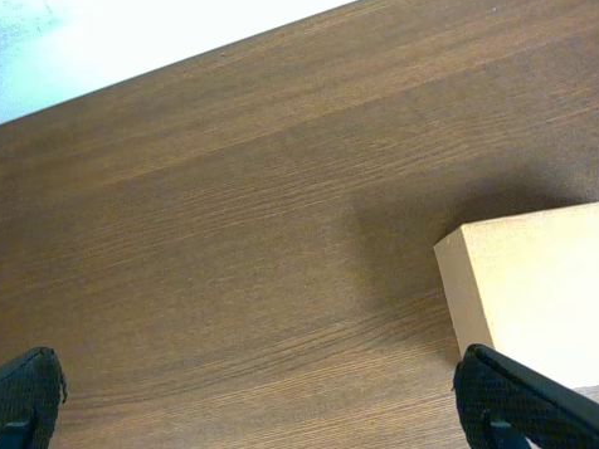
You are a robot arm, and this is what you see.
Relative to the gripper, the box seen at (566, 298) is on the right.
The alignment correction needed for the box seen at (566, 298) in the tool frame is 23 cm right and 11 cm down.
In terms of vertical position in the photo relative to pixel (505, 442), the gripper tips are further up.
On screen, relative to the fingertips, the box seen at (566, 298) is higher.
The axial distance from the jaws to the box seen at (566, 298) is 18 cm.
